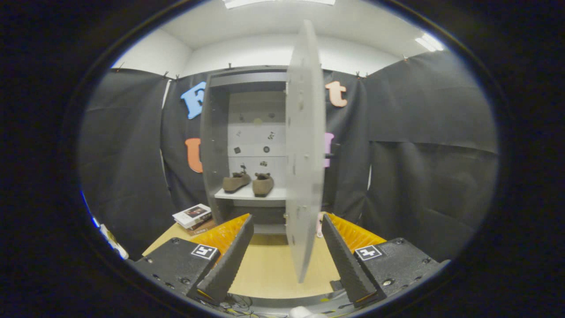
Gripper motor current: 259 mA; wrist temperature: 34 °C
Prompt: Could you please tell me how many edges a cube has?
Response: A cube has twelve edges.

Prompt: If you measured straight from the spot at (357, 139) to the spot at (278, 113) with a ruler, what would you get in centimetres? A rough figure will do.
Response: 74 centimetres.

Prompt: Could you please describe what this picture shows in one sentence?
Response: A robot gripper with orange-lined fingers faces an open grey cabinet holding a pair of brown shoes, with black curtains and colourful letters behind it.

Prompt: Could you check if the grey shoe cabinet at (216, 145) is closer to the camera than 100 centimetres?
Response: Yes.

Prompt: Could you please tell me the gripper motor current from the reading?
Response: It is 259 mA.

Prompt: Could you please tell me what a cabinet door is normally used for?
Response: It is normally used to close off a cabinet and protect what is stored inside.

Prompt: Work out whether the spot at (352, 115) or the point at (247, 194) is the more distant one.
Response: The spot at (352, 115).

